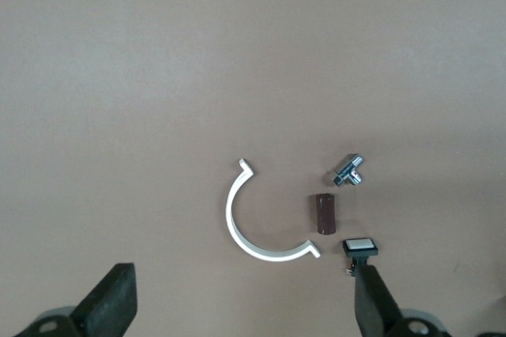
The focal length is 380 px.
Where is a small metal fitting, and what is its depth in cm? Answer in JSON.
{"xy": [346, 173], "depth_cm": 59.1}
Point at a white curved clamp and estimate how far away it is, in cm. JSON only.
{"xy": [269, 256], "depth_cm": 60.6}
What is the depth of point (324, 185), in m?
0.612
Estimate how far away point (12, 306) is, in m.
0.619
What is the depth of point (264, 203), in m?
0.612
